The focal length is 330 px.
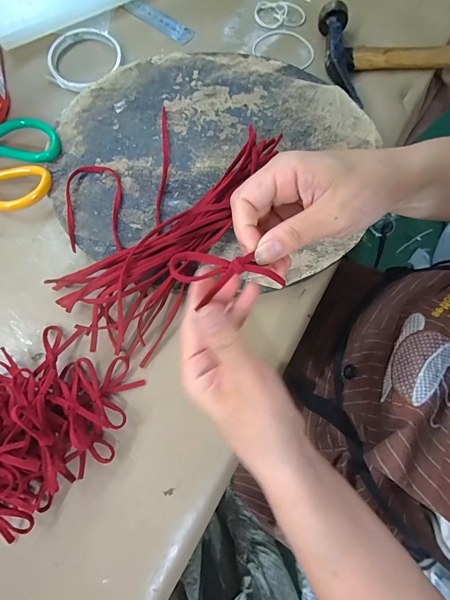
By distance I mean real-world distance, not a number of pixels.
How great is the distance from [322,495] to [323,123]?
1.166 ft

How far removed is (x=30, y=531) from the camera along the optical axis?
0.28 meters

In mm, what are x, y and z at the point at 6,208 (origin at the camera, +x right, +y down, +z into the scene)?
(-227, -95, 345)

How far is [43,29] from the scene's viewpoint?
392 mm

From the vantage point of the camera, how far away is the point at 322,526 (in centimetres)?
19.7

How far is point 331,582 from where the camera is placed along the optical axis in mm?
200

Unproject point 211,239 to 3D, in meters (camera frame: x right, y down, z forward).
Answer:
(-0.013, -0.060, 0.326)

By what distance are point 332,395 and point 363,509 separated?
14.0cm

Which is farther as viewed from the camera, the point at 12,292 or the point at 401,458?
the point at 12,292

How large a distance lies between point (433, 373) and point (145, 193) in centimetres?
31.0

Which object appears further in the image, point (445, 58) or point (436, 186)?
point (445, 58)

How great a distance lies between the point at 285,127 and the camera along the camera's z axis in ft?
1.19

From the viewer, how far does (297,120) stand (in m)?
0.36

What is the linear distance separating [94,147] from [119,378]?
9.78 inches

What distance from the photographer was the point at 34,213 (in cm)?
35.1

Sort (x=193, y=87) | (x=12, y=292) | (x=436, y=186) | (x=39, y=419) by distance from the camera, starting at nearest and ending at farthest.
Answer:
(x=436, y=186)
(x=39, y=419)
(x=12, y=292)
(x=193, y=87)

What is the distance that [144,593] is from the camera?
0.28 metres

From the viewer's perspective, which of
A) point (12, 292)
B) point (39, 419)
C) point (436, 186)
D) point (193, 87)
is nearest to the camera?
point (436, 186)

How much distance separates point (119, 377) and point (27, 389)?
7.6 centimetres

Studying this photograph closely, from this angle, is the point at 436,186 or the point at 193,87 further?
the point at 193,87

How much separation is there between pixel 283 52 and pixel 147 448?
0.47m

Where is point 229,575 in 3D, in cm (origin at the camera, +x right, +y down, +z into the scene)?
(1.0, 53.3, 65.0)

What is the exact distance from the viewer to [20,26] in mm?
381
